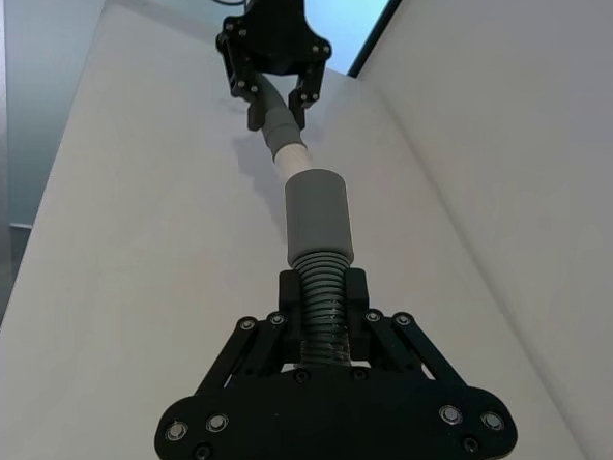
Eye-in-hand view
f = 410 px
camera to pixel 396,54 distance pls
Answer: I'd estimate 29.6 inches.
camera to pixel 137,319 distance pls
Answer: I'd estimate 10.9 inches.
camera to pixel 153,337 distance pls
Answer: I'd estimate 10.7 inches.
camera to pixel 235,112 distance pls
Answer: I'd estimate 19.6 inches.
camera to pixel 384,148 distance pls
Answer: I'd estimate 22.8 inches.
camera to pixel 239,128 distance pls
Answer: I'd estimate 18.8 inches.
